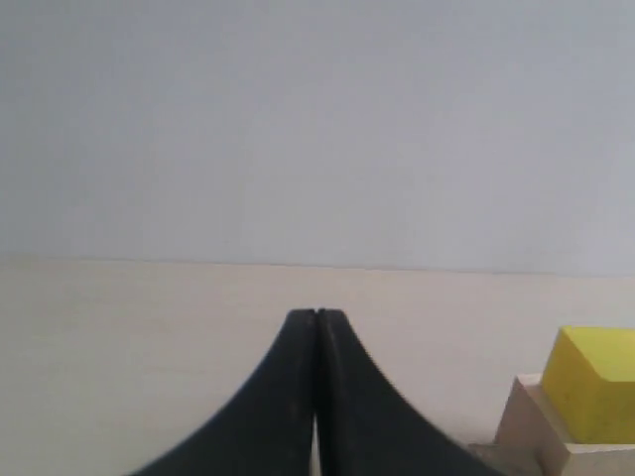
**How far are the pincers' tips from the yellow cube at (x=589, y=372)?**
Approximately 314 millimeters.

